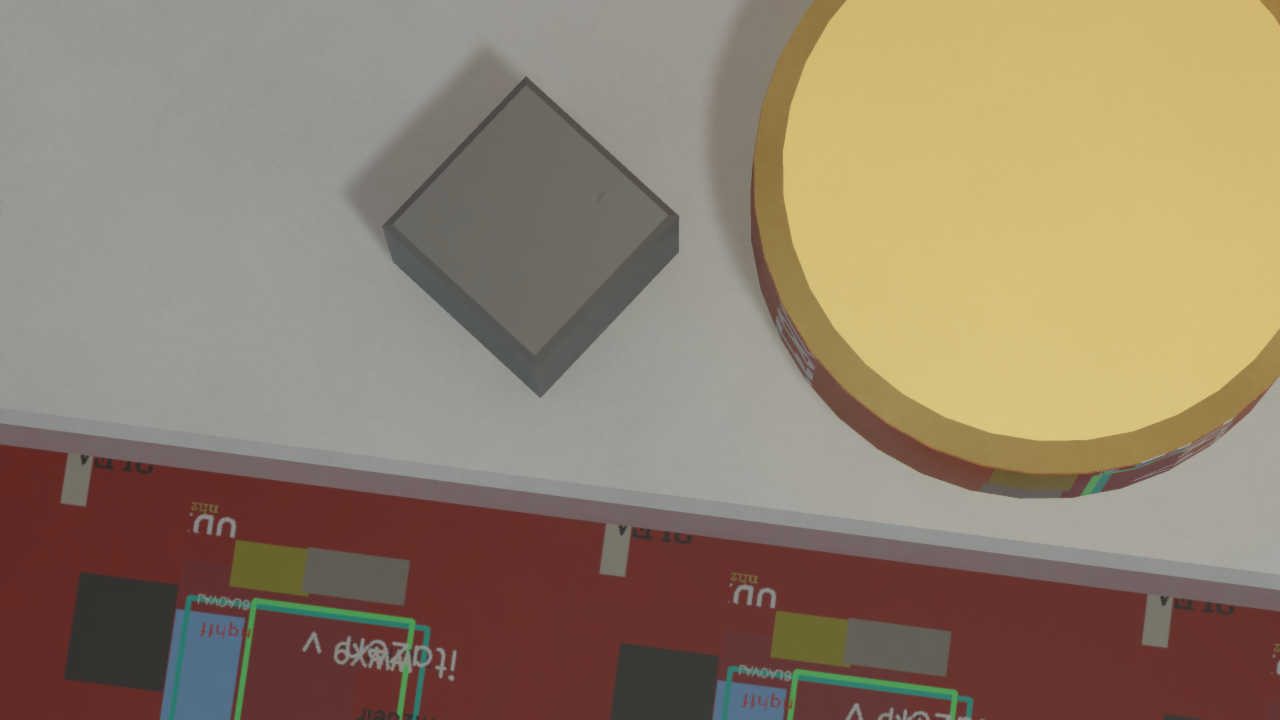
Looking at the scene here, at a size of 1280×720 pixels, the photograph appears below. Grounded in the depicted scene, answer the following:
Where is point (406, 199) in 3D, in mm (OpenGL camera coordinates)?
(-35, 24, -707)

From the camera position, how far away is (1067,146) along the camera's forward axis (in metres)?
0.671

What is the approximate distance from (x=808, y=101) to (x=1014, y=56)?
30 millimetres

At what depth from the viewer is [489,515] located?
53.55 inches

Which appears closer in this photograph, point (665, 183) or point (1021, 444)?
point (1021, 444)

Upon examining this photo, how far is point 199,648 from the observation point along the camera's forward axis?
135.4cm

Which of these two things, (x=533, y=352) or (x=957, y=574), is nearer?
(x=533, y=352)

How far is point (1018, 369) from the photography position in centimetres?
66.6

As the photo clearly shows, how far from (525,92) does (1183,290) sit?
9.8cm

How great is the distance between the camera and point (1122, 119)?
671 millimetres

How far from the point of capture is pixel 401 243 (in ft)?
2.220

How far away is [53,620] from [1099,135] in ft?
2.399

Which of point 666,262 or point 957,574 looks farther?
point 957,574

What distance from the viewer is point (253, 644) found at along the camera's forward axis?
1.355 metres

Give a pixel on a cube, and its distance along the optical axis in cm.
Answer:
(533, 236), 67.6 cm

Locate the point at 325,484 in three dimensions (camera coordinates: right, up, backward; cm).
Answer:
(-4.8, -1.9, -72.4)

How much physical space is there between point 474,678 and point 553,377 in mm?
664

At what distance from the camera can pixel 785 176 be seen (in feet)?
2.199
